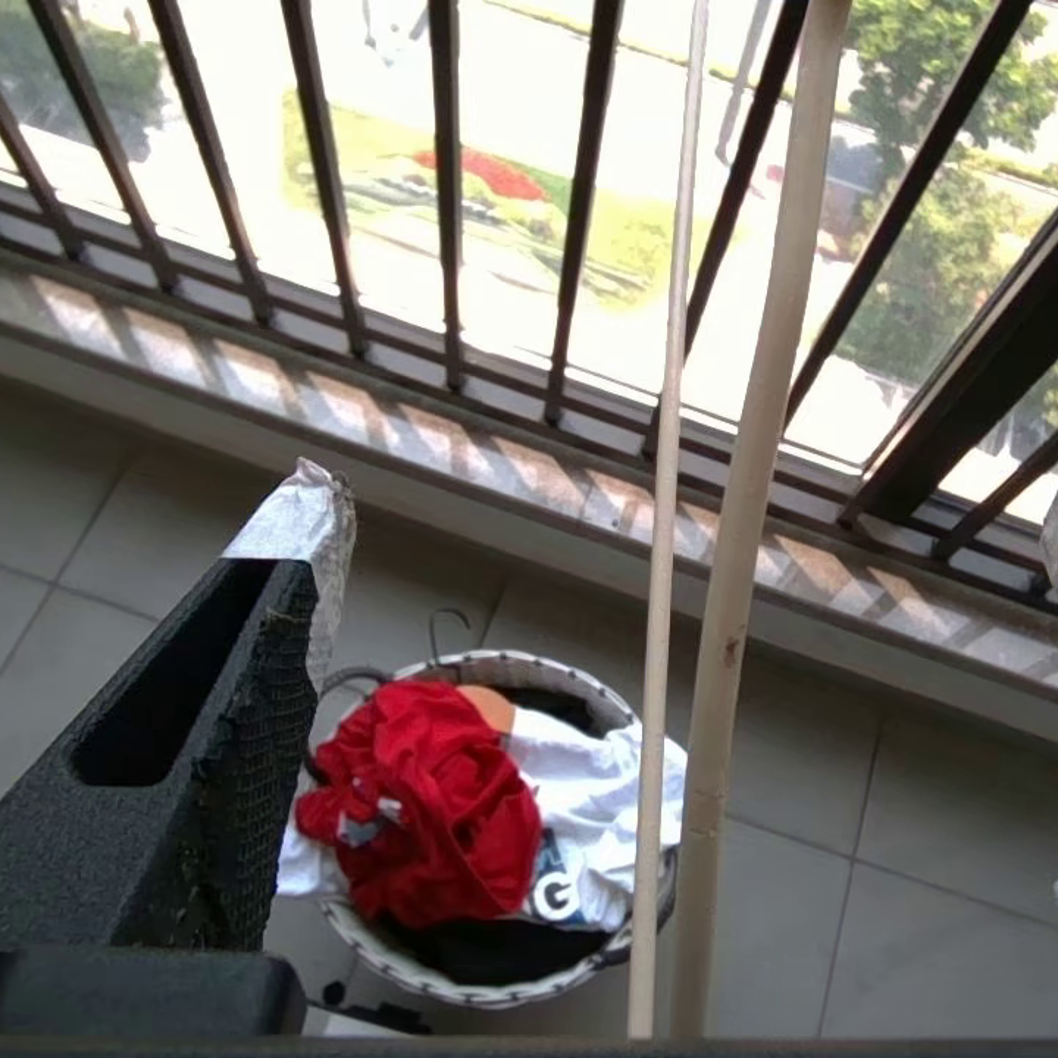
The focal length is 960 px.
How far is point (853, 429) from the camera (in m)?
1.130
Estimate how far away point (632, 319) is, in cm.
102.5
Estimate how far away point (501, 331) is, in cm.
112.2
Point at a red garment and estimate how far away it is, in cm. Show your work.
Position in the image: (437, 869)
Endpoints: (350, 717), (498, 916)
Apparent size = √((498 − 350)² + (916 − 717)²) = 248 px
True size ≈ 23.9 cm
Distance from the camera = focal length × true size ÷ apparent size = 960 × 23.9 ÷ 248 = 92.5 cm
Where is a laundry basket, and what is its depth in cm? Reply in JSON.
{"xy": [482, 666], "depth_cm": 105.2}
